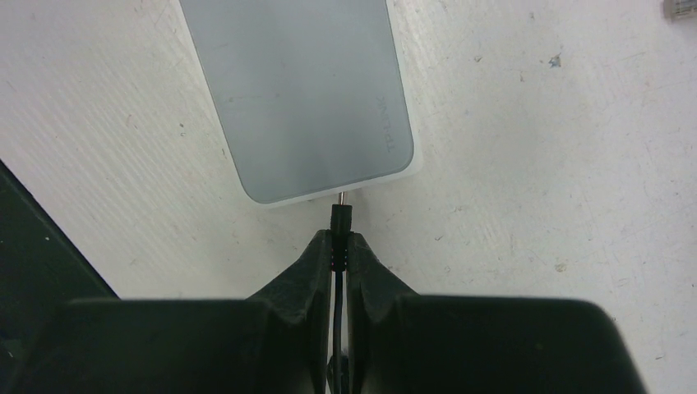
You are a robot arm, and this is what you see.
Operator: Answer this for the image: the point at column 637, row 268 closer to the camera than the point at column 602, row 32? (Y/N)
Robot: N
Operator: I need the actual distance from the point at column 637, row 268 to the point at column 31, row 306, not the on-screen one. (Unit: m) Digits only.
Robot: 0.293
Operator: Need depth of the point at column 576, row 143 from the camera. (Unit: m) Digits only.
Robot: 0.151
